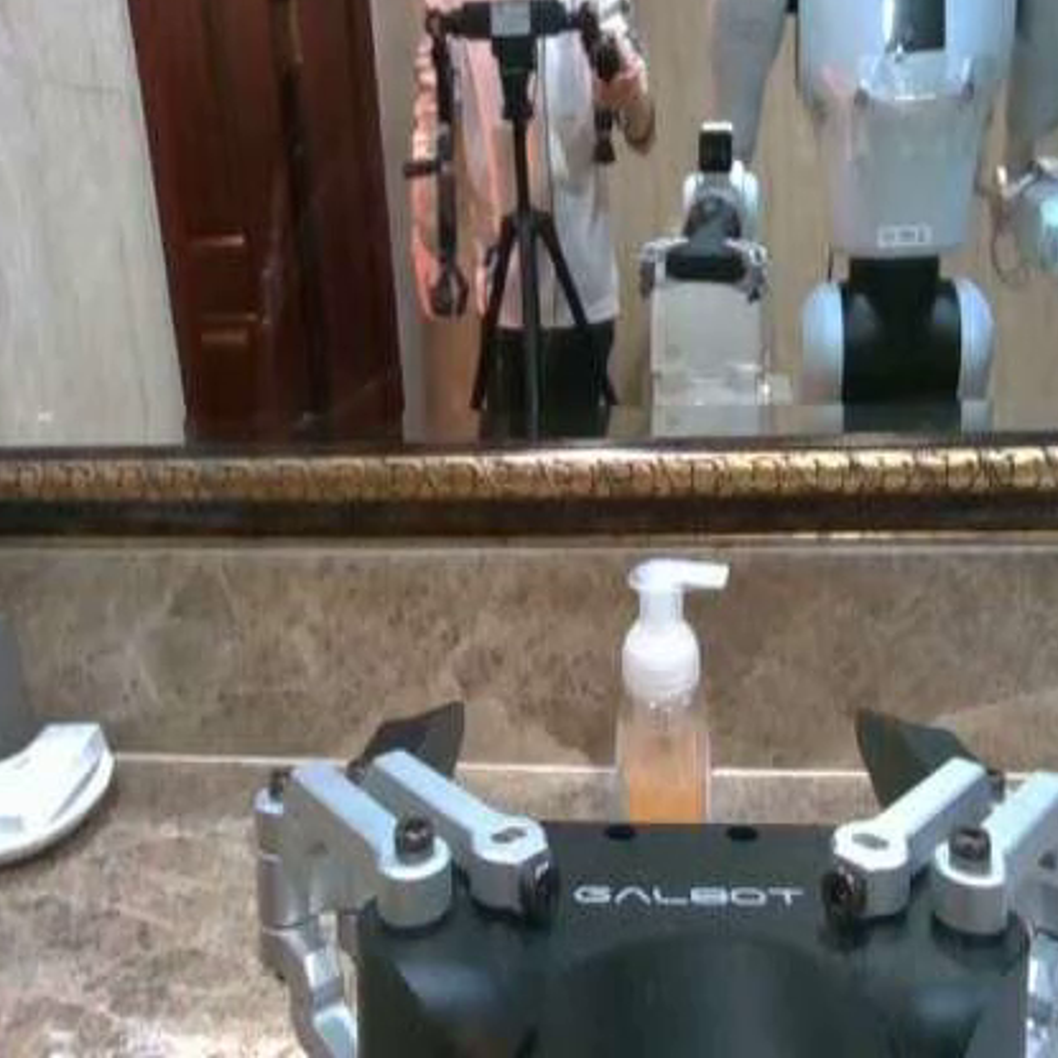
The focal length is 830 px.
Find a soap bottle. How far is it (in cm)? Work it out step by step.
Location: (664, 740)
Edge pixels: (624, 689), (701, 695)
Apparent size = sqrt((701 - 624)**2 + (695 - 689)**2) = 77 px
Physical size ~ 4.0 cm
Depth = focal length * physical size / apparent size = 830 * 4.0 / 77 = 43.1 cm
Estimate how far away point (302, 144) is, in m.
1.76
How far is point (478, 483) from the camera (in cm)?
52.0
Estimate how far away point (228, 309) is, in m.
1.77
